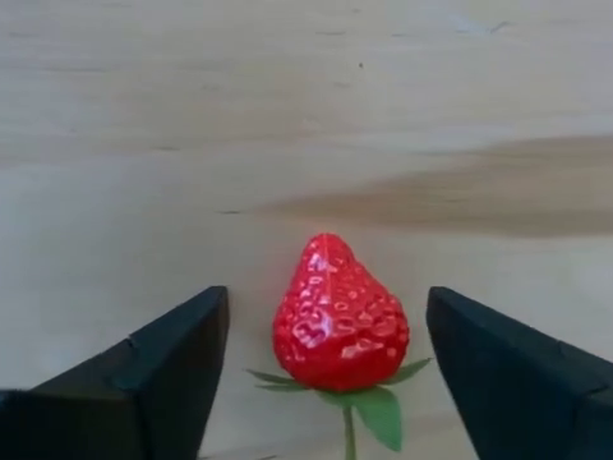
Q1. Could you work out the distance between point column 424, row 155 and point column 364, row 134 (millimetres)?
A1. 16 mm

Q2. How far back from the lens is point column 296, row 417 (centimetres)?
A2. 11.3 cm

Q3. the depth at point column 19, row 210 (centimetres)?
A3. 8.8 cm

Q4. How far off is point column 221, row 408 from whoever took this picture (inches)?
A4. 4.3 in

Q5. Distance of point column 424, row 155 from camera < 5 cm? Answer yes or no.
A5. No

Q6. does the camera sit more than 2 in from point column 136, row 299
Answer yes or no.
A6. Yes

